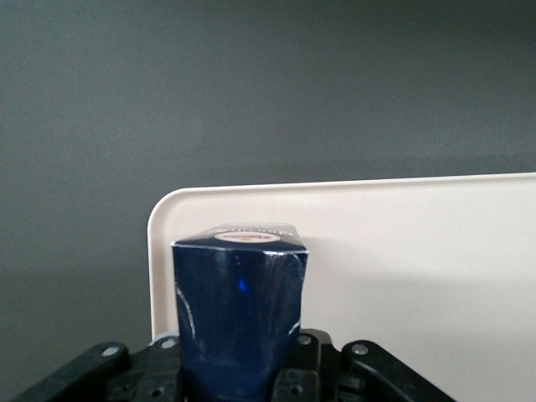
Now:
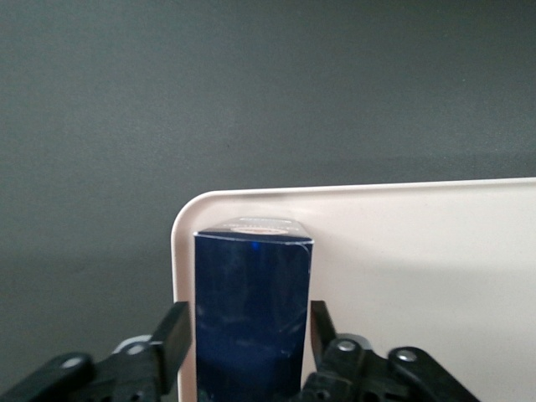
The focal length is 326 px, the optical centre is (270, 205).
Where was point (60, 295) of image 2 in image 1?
[48, 281]
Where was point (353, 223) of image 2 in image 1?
[304, 215]
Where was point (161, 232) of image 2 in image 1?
[139, 225]
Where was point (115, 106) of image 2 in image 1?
[99, 115]
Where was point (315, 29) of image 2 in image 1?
[271, 52]
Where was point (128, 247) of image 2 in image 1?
[110, 238]
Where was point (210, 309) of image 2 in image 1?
moved
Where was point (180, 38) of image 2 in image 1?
[156, 58]
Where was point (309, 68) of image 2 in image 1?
[266, 84]
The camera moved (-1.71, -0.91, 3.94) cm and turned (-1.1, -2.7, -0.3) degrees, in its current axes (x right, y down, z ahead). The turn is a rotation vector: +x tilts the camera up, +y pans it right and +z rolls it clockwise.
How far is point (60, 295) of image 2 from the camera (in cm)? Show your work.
In image 1: (48, 281)
Lens distortion: small
With the camera's turn undone = (48, 281) rotated by (1.1, 2.7, 0.3) degrees = (70, 271)
Shift in y = 271 - 295 = -24 px
Pixels from centre = 271 - 205 = 66 px
Depth = (focal length × move down - pixels from centre × move ahead) / shift = (326 × (-0.91) - 66 × 3.94) / (-24) = (-296.66 - 260.04) / (-24) = -556.7 / (-24) = 23.2 cm
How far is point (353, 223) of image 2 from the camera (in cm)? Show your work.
In image 1: (304, 215)
Lens distortion: small
With the camera's turn undone = (304, 215) rotated by (1.1, 2.7, 0.3) degrees = (320, 209)
Shift in x = 320 - 353 = -33 px
Pixels from centre = 320 - 270 = 50 px
Depth = (focal length × move right - pixels from centre × move ahead) / shift = (326 × (-1.71) - 50 × 3.94) / (-33) = (-557.46 - 197) / (-33) = -754.46 / (-33) = 22.9 cm
